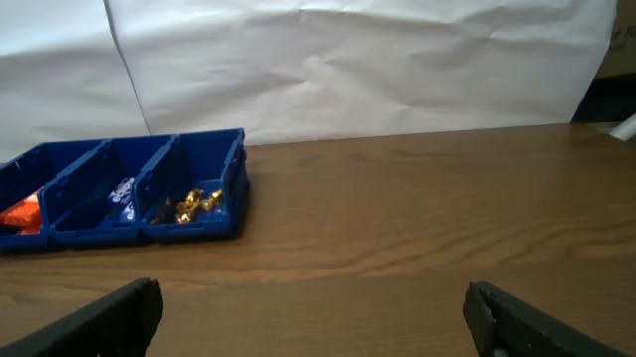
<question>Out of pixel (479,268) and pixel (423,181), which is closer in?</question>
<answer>pixel (479,268)</answer>
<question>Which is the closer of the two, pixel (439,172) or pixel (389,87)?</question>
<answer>pixel (439,172)</answer>
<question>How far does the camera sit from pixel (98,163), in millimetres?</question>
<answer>433</answer>
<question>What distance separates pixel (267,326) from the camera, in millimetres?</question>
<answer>282</answer>
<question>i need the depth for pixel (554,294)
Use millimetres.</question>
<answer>294</answer>
